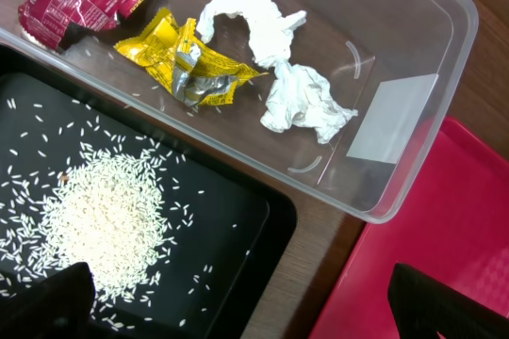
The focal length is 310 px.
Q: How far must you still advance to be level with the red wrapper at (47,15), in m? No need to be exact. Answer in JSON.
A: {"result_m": 0.17}
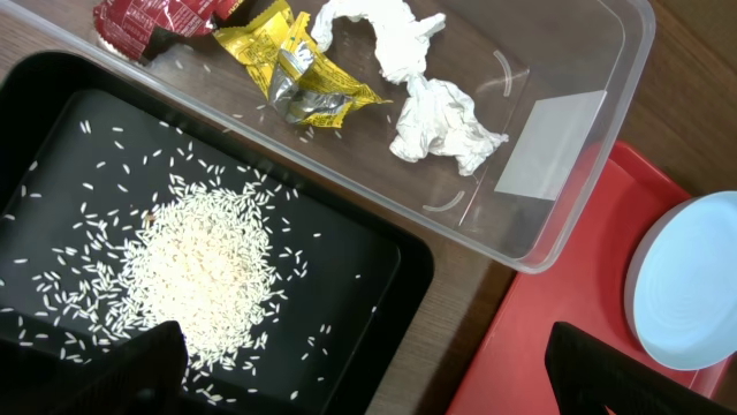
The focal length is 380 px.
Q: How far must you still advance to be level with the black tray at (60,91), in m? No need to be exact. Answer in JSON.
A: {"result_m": 0.16}
